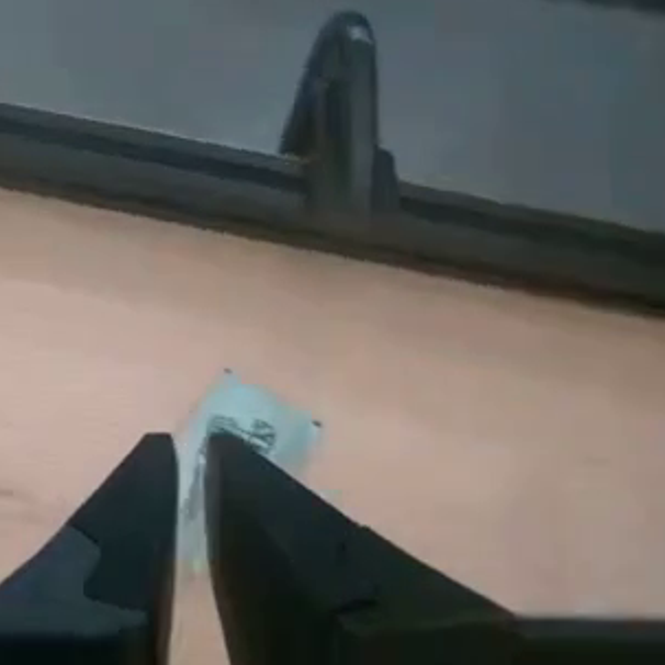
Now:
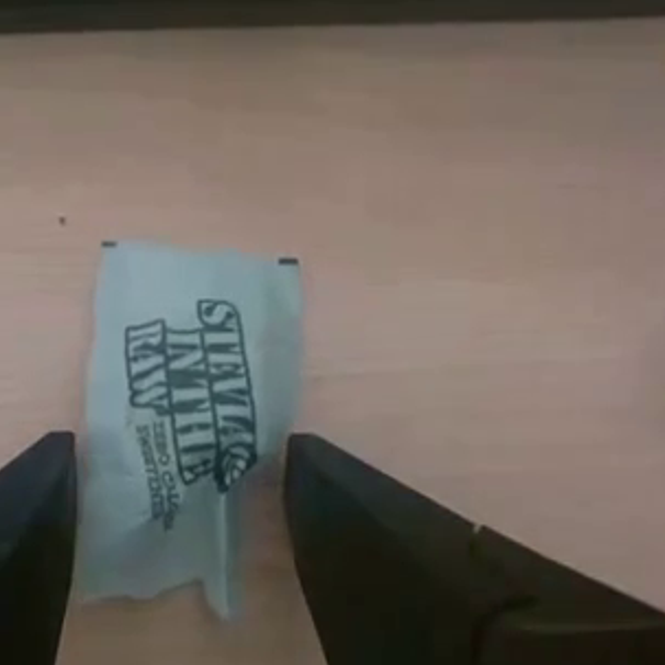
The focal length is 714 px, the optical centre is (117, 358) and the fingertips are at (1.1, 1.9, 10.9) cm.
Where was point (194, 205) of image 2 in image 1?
[273, 359]
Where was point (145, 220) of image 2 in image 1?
[244, 359]
